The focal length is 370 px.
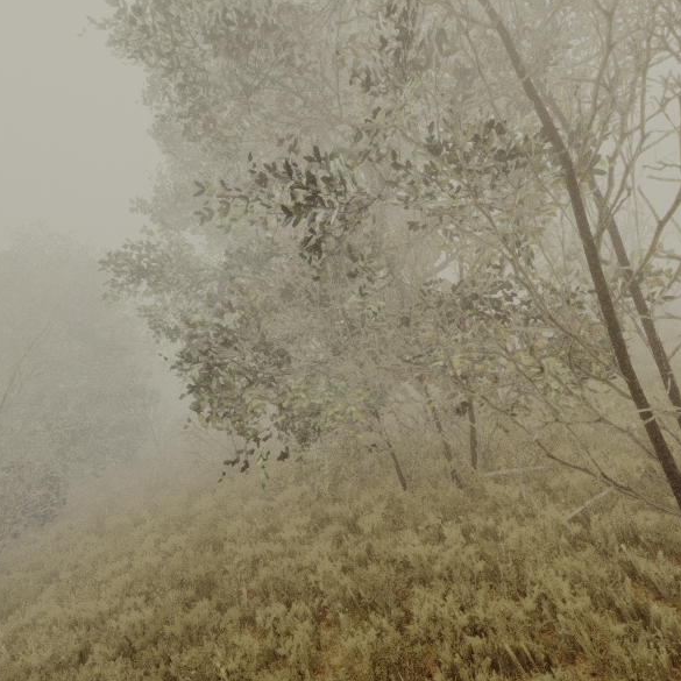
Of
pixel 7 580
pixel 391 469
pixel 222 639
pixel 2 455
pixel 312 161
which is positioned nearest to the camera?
pixel 312 161

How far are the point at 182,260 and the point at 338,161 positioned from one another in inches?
395

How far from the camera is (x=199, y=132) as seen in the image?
27.5 feet

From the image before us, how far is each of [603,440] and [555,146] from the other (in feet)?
19.0

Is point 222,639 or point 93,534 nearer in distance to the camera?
point 222,639

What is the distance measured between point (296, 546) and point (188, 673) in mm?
2531

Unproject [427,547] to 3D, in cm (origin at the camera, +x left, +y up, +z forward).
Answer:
(-126, -301, 559)

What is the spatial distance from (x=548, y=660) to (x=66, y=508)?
67.8 feet

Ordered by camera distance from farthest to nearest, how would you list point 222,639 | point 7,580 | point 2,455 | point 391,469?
1. point 2,455
2. point 7,580
3. point 391,469
4. point 222,639

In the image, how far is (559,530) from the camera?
17.4ft

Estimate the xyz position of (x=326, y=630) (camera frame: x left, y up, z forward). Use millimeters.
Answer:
(194, -3773, 4994)

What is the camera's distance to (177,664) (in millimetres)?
4868

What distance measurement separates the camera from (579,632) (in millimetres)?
3682

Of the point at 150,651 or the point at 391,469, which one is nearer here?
the point at 150,651

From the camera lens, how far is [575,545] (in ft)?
17.0

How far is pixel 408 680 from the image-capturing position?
3.85 metres

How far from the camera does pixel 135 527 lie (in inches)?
436

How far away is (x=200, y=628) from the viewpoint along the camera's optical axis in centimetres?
562

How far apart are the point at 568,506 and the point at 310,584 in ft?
12.9

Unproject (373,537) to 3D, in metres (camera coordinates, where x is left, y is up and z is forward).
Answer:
(-0.54, -3.36, 6.54)

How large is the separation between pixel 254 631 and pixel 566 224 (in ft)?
52.5

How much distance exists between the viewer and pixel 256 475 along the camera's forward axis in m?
12.4

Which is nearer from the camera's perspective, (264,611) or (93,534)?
(264,611)
